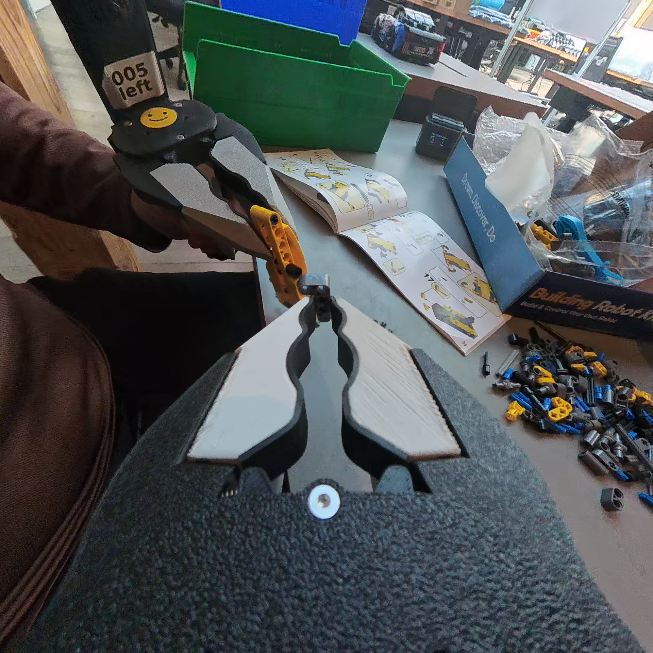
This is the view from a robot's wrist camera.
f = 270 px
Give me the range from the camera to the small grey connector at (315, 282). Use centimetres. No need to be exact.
~13 centimetres.
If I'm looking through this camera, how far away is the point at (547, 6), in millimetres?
~2096 millimetres.
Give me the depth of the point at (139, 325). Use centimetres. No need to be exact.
~30 centimetres.
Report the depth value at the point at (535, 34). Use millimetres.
~3701 millimetres.
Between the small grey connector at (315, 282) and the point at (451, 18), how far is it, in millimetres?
~3565 millimetres.
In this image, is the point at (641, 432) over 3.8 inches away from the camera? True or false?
True.
